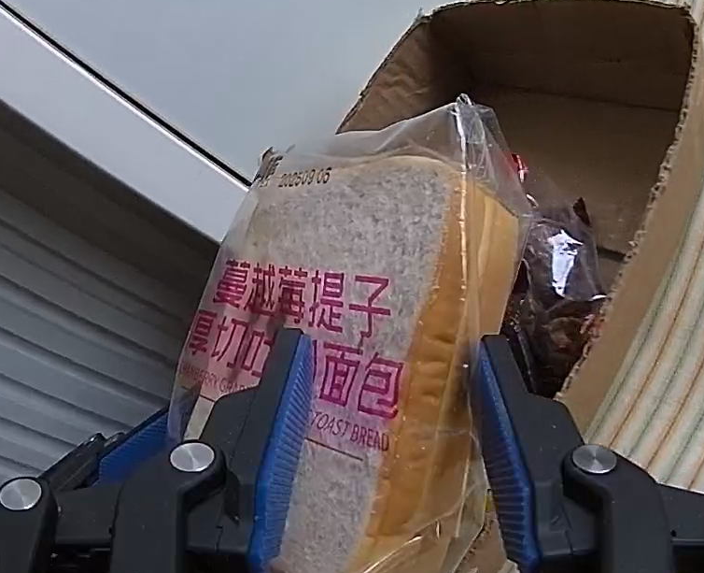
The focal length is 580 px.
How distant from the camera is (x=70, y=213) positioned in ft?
1.37

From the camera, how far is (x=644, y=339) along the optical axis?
0.21 m

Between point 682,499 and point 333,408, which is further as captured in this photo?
point 333,408

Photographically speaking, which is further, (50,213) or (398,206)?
(50,213)

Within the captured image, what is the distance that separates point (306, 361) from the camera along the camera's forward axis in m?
0.11

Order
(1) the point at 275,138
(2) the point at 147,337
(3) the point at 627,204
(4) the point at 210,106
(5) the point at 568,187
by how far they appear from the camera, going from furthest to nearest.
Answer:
(2) the point at 147,337 > (1) the point at 275,138 > (4) the point at 210,106 > (5) the point at 568,187 > (3) the point at 627,204

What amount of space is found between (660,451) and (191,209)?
10.87 inches

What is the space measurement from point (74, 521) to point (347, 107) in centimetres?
35.0

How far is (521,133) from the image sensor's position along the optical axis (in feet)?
0.95

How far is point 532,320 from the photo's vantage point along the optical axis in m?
0.19

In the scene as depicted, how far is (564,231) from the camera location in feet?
0.64

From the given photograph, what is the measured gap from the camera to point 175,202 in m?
0.32

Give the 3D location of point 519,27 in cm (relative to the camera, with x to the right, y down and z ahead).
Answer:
(8.5, -13.0, 26.3)

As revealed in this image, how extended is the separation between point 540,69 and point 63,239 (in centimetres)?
37.2

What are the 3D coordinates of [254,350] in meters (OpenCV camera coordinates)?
(-0.024, 0.016, 0.140)

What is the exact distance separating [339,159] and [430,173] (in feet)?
0.09

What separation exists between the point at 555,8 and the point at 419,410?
0.701 ft

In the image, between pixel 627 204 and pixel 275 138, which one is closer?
pixel 627 204

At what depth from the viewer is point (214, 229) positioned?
344 millimetres

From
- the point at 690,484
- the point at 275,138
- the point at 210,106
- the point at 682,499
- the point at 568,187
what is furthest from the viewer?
the point at 275,138

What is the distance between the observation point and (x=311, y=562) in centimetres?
11.5

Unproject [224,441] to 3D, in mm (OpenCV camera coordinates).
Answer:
(-20, 25, 87)

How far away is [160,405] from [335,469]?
0.46m
